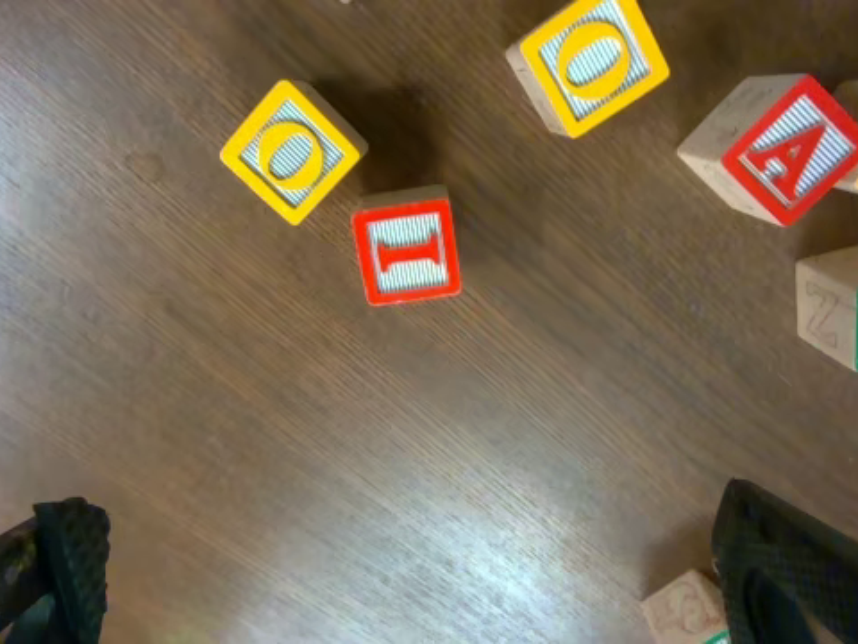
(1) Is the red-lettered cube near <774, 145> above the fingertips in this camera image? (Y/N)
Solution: Y
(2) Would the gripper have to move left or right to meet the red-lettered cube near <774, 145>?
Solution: right
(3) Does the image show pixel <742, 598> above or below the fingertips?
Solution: below
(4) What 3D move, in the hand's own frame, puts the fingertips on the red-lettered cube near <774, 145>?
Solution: 4.2 in to the right, then 1.8 in up, then 3.7 in forward
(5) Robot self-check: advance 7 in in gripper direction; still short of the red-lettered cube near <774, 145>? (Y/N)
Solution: N
